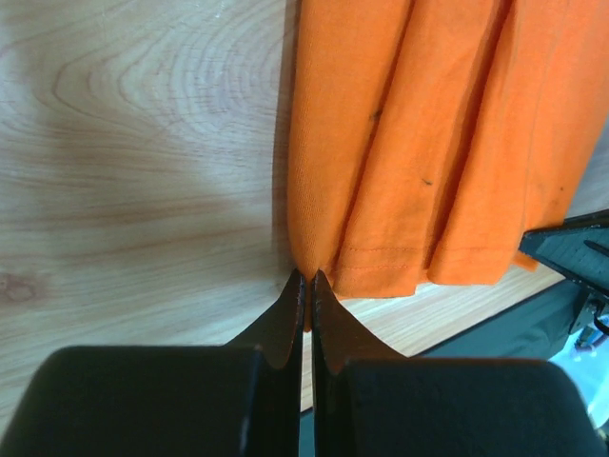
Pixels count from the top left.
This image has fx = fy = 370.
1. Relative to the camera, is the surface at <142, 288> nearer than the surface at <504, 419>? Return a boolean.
False
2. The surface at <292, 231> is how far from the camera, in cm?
13.6 cm
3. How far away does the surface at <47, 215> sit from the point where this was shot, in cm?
9.5 cm
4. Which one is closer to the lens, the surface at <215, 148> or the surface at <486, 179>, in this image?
The surface at <215, 148>
